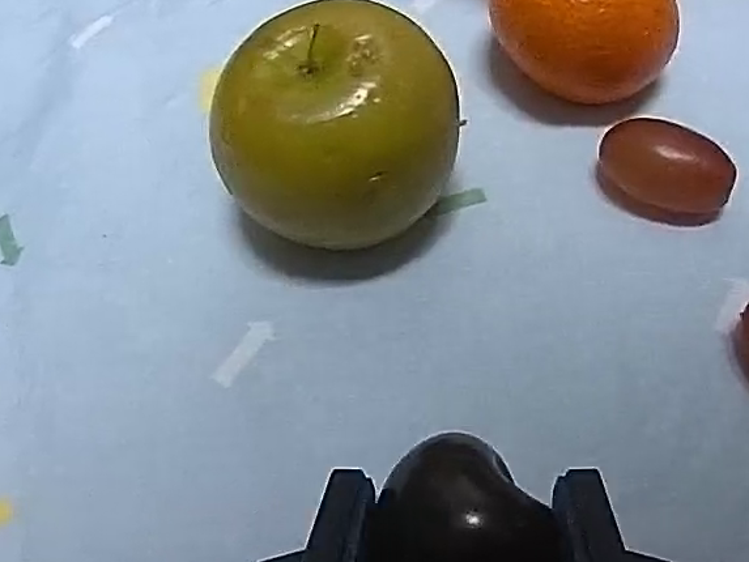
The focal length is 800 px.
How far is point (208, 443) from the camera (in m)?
0.14
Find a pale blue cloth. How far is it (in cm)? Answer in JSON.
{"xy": [3, 222], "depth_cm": 16.4}
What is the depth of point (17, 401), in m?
0.14
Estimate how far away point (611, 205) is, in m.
0.17
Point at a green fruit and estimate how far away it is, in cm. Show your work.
Pixel: (337, 98)
Edges: (209, 123), (458, 123)
Apparent span = 458 - 209 = 249 px
Real span ≈ 4.5 cm
Distance = focal length × real span / apparent span = 800 × 4.5 / 249 = 14.5 cm
